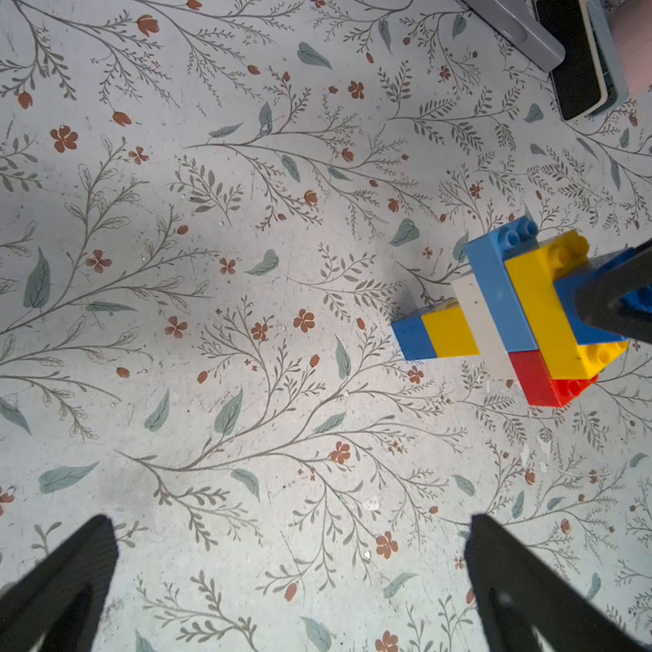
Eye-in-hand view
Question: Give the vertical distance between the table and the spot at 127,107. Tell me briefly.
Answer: It's 0 cm up.

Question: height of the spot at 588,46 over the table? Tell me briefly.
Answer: It's 4 cm up.

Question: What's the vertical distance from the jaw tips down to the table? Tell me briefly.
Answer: I'd estimate 16 cm.

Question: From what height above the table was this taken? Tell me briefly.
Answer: It's 25 cm up.

